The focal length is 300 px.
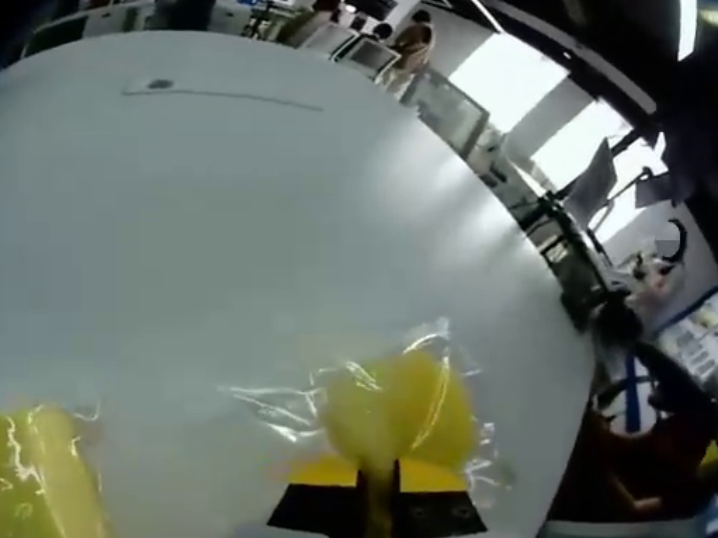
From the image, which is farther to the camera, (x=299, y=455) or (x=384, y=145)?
(x=384, y=145)

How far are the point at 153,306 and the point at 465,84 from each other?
155.71 inches

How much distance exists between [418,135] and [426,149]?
0.047 meters

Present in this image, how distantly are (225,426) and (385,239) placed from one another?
0.181 m

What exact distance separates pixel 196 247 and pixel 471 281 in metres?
0.245

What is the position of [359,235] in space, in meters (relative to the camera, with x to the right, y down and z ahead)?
(0.000, -0.026, 0.227)

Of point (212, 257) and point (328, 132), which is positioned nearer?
point (212, 257)

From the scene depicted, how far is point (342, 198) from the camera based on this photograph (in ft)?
0.795

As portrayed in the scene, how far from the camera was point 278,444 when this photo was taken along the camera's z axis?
11.3 cm

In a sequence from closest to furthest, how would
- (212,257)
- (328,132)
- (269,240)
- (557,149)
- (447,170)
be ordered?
(212,257), (269,240), (328,132), (447,170), (557,149)

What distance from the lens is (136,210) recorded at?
0.138 m

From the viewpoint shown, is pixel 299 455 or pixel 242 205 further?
pixel 242 205

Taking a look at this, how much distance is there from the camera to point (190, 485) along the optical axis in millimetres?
82

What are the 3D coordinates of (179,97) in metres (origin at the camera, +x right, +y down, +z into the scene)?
(-0.175, -0.174, 0.215)

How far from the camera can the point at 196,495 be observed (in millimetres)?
80

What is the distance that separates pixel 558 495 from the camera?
176 mm

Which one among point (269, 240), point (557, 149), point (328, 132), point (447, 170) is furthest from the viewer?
point (557, 149)

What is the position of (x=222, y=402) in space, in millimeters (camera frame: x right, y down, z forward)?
(-61, 56, 112)

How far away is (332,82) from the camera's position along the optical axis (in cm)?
42.9

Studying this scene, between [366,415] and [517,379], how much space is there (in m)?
0.202

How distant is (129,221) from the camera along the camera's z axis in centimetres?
13.2

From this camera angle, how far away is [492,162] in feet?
5.346

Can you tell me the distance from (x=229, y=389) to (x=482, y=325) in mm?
218
